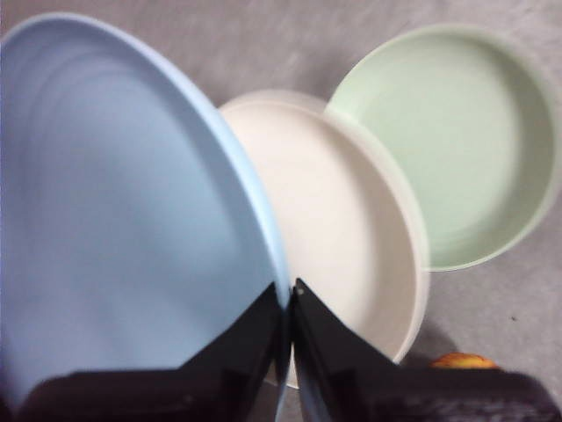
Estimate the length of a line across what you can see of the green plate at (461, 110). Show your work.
Actual span ≈ 17.9 cm
Opposite edges: (399, 37), (525, 234)
Span in the image = √((525 - 399)² + (234 - 37)²) = 234 px
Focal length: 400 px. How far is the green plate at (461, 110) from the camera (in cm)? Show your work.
Distance = focal length · actual span / span in the image = 400 · 17.9 / 234 = 30.6 cm
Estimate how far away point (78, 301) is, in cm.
20.0
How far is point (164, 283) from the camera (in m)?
0.170
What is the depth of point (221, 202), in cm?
14.5
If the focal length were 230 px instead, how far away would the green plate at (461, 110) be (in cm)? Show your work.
Distance = focal length · actual span / span in the image = 230 · 17.9 / 234 = 17.6 cm
